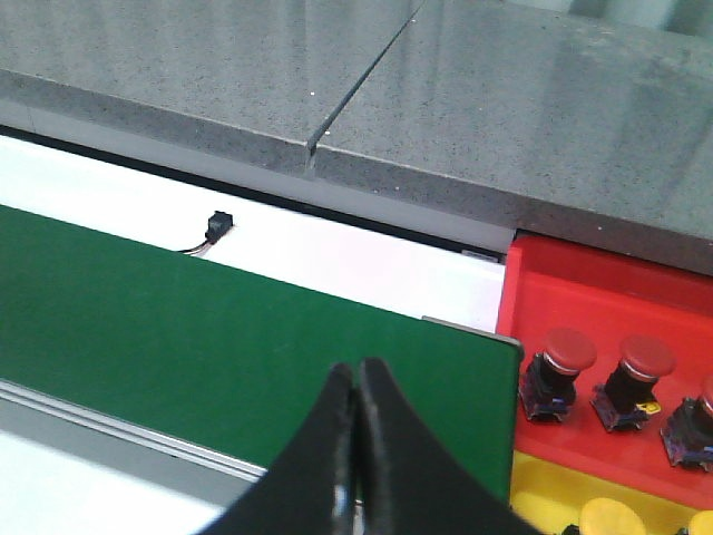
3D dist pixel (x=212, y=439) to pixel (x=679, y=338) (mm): 436
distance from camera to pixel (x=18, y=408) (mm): 413
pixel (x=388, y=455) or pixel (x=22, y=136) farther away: pixel (x=22, y=136)
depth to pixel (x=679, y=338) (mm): 522
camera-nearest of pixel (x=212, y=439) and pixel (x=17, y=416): pixel (x=212, y=439)
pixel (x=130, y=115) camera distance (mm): 605
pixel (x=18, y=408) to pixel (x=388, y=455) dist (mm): 428
